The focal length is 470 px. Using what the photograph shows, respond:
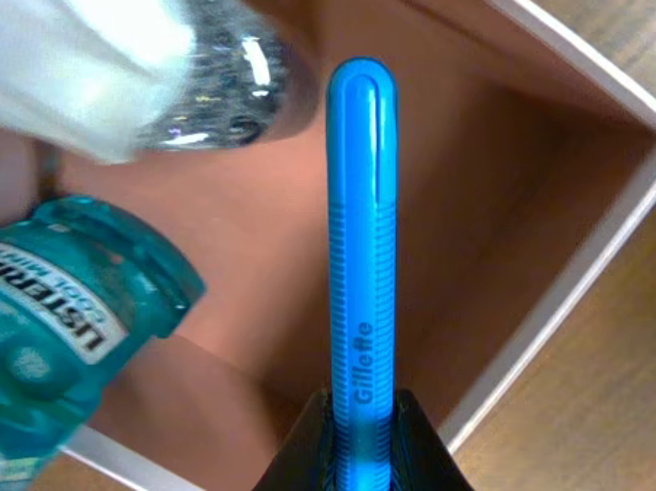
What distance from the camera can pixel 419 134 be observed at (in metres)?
0.216

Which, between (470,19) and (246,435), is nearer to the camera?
(470,19)

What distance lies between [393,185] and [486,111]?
6.41 inches

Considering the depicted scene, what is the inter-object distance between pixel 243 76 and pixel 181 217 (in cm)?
13.3

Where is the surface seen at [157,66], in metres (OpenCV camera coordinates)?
(-0.031, -0.033, 0.090)

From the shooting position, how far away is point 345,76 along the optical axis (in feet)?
0.205

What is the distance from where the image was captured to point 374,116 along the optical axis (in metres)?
0.063

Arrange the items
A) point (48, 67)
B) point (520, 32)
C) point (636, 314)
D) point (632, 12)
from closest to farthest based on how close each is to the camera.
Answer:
point (48, 67), point (520, 32), point (632, 12), point (636, 314)

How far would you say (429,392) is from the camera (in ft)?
0.607

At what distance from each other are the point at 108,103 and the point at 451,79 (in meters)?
0.161

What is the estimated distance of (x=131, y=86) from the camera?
0.089 meters

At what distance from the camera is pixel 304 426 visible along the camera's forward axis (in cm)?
7.7

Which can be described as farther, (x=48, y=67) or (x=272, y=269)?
(x=272, y=269)

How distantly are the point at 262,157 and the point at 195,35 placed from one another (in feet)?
0.419

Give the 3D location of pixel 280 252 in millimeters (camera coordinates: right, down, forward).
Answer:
(-23, 3, 237)

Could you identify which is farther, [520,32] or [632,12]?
[632,12]

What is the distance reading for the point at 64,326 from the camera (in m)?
0.150

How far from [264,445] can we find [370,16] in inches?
7.70

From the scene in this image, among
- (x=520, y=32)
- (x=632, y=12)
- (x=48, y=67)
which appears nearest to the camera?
(x=48, y=67)

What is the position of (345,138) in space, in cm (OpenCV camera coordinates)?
(0.2, -1.5, 6.4)

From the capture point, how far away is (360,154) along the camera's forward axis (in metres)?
0.065

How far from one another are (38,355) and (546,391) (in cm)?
22.9

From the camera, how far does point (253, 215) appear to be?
23.5cm
